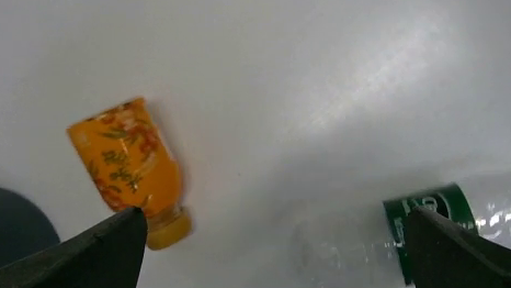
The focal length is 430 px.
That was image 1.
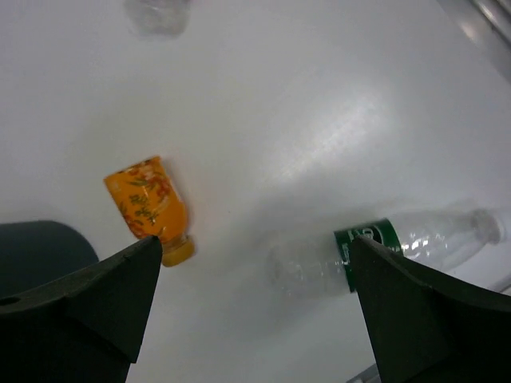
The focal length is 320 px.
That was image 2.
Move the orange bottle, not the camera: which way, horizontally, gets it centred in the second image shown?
right
